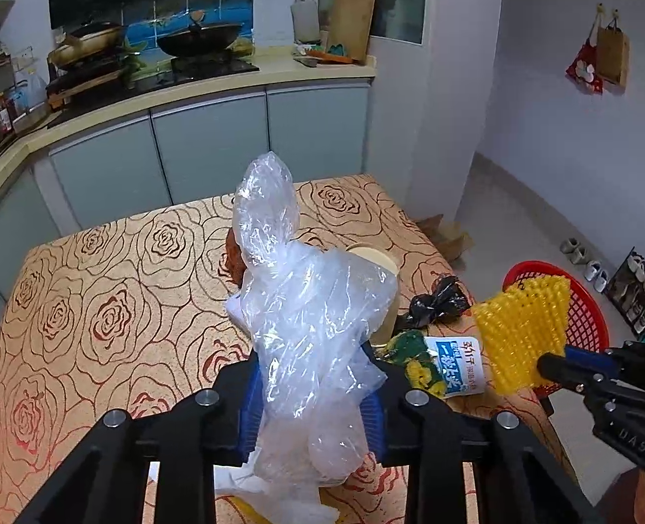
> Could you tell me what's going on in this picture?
A robot gripper holds a clear plastic bag over a cluttered, patterned table in a home with a kitchen counter in the background.
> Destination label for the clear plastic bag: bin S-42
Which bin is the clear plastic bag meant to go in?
Bin S-42
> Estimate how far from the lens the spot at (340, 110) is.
98.4 cm
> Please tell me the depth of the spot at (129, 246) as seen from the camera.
38.3 cm
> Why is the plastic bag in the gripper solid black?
It isn't; it's clear.
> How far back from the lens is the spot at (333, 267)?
11.7 cm
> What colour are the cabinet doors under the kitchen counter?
They are a pale grey-blue.
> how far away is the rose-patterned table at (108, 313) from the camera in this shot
29.8 cm
